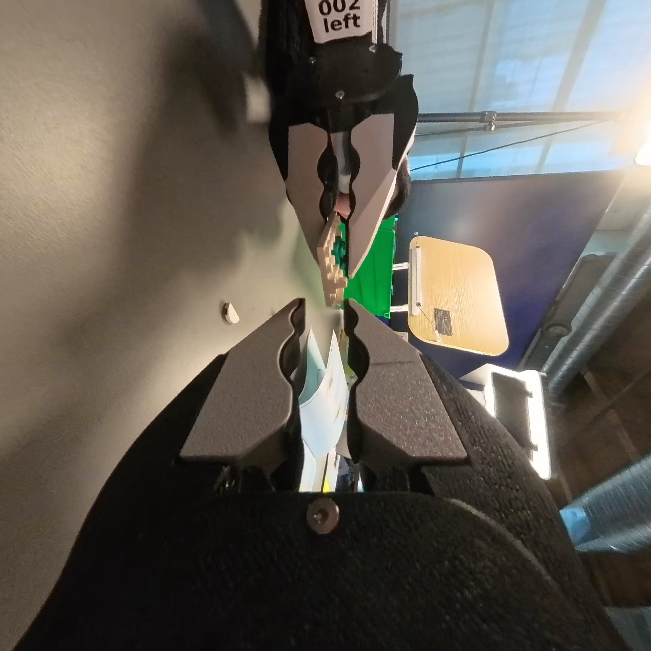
Q: How far into the scene is the wooden seat seen at (458, 296), counting from the camera in cm? Digits only.
A: 68.4
Q: What is the distance between the spot at pixel (594, 319) and the grey table seen at (105, 246), measured point to point in cm? Digits only.
A: 353.1
Q: Estimate the camera's range to the grey table seen at (105, 246). Answer in cm. Digits only.
A: 9.9
Q: How much depth separates the plate seen at (331, 278) from the instruction booklet seen at (324, 394) in cm? Digits only.
A: 18.6
Q: What's the camera-distance offset of the spot at pixel (642, 221) beyond the spot at pixel (255, 188) in cm? Digits only.
A: 182.4
Q: Tell me the distance from the viewpoint to the green block seen at (373, 268). Answer in cm. Digits only.
A: 39.8
Q: I'd like to know which is nearer the camera: the spot at pixel (648, 175) or the spot at pixel (594, 319).
A: spot at pixel (648, 175)
